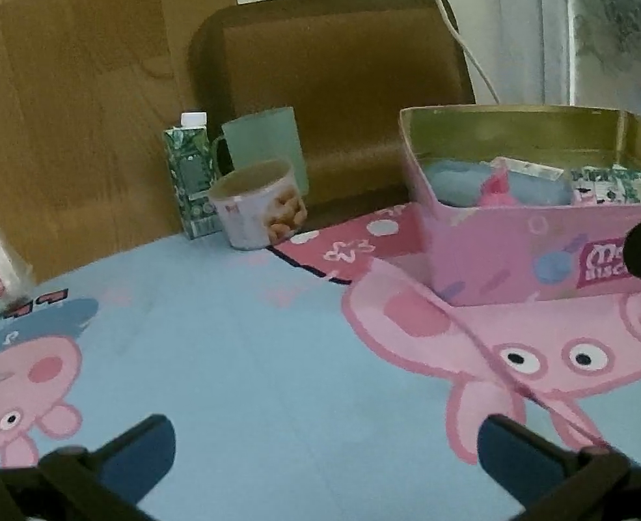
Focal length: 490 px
<question>depth check: the spot at (x=323, y=454) vs the spot at (x=347, y=337), which is farther</question>
<answer>the spot at (x=347, y=337)</answer>
<question>How far is the spot at (x=131, y=165) beyond the spot at (x=446, y=470) as seen from the camera in cm?</question>
<answer>31.3 centimeters</answer>
<question>Need to know if the spot at (x=305, y=165) is further from the camera than the spot at (x=248, y=404).</question>
<answer>yes</answer>
<question>What is the depth value of the spot at (x=135, y=401) in cm?</question>
<answer>26.0 centimeters</answer>
<question>How far is the spot at (x=131, y=165) away from the spot at (x=446, y=470) in cm?</question>
<answer>45.6 centimeters</answer>
<question>For the log: distance between the spot at (x=135, y=401) and the spot at (x=305, y=165) in cm?</question>
<answer>36.9 centimeters</answer>
